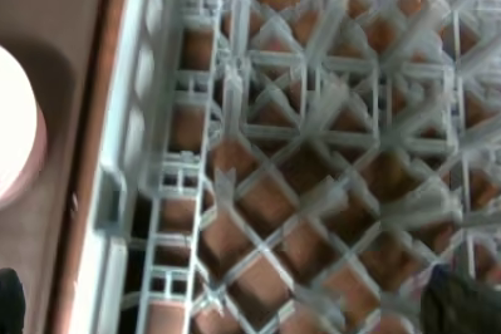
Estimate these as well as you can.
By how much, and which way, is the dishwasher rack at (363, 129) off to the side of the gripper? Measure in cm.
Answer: 10.0 centimetres right
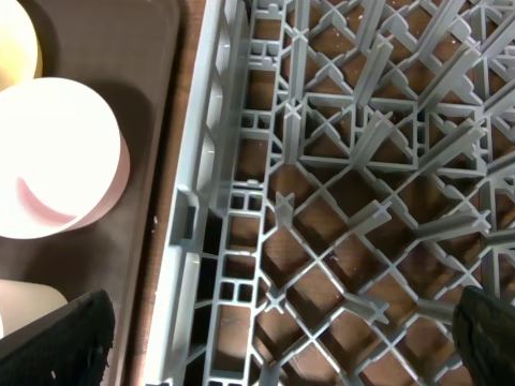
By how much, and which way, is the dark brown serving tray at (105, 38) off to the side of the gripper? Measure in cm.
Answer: 16.1 centimetres left
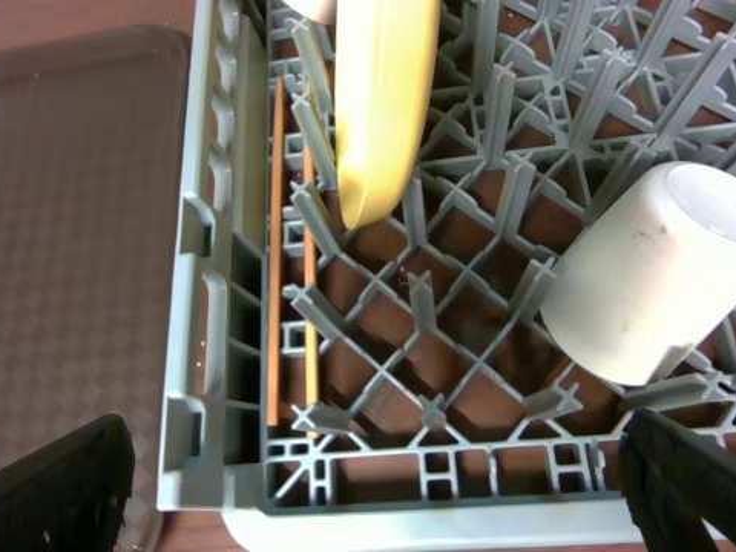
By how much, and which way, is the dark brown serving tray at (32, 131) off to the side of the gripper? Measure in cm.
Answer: 27.4 centimetres left
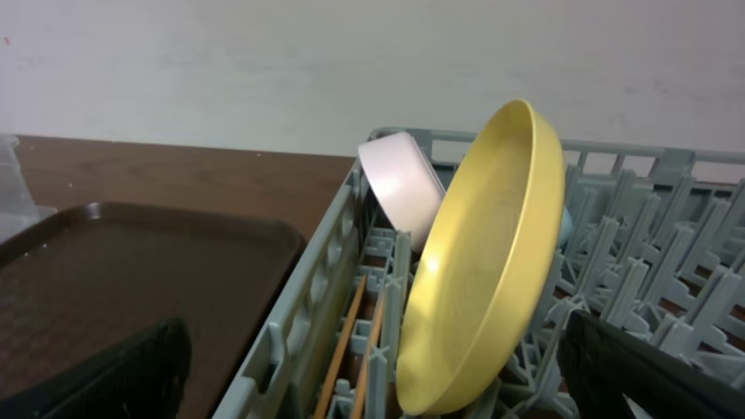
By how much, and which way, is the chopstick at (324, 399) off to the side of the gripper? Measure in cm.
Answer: 2.9 centimetres left
